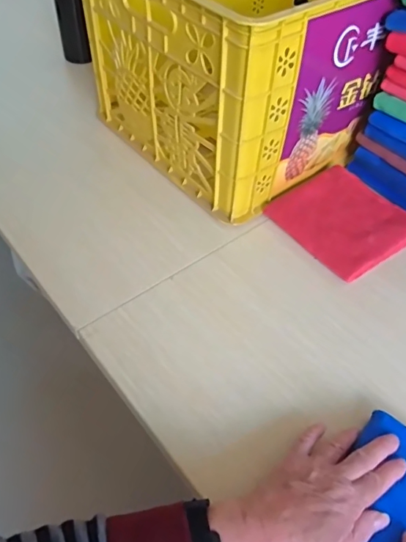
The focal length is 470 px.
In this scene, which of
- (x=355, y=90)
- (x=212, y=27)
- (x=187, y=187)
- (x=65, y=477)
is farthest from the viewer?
(x=65, y=477)

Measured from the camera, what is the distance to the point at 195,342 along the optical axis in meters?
0.547

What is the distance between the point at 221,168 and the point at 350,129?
238 mm

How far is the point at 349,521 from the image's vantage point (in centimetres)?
38.7

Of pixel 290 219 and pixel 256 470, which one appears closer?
pixel 256 470

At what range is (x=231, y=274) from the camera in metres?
0.614

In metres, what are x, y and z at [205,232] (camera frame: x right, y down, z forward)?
(0.004, -0.055, 0.668)

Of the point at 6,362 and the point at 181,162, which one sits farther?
the point at 6,362

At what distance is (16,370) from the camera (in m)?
2.210

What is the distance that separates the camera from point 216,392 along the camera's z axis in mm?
509

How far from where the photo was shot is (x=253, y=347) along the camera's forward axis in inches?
21.46

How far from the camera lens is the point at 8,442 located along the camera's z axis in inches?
87.05

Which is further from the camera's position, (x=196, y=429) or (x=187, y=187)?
(x=187, y=187)

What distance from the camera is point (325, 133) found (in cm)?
67.9

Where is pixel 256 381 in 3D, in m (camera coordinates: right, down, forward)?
(0.059, 0.121, 0.517)

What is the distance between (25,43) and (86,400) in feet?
5.220

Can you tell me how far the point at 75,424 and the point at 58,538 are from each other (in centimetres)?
202.4

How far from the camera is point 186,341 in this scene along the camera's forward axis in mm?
549

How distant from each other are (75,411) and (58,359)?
10.24 inches

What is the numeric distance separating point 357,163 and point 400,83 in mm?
163

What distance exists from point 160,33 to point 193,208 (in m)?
0.241

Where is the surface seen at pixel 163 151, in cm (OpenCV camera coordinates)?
(-6.2, -18.9, 73.6)

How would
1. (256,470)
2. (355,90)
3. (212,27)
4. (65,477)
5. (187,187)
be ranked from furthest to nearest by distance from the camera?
(65,477) → (187,187) → (355,90) → (212,27) → (256,470)
